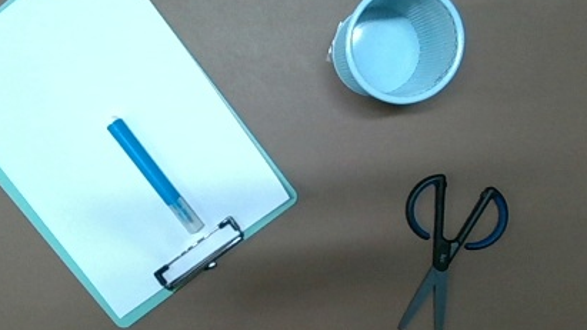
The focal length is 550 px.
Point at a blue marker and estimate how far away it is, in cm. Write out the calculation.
Pixel: (119, 129)
Edges: (111, 120), (198, 231)
Apparent size = √((198 - 111)² + (231 - 120)²) = 141 px
True size ≈ 13.0 cm
Depth = focal length × true size / apparent size = 550 × 13.0 / 141 = 50.7 cm
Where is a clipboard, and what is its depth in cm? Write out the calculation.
Pixel: (77, 52)
Edges: (4, 4), (207, 268)
Apparent size = √((207 - 4)² + (268 - 4)²) = 333 px
True size ≈ 30.8 cm
Depth = focal length × true size / apparent size = 550 × 30.8 / 333 = 50.9 cm
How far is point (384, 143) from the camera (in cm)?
52.1
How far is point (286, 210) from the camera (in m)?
0.53
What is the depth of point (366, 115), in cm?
51.7
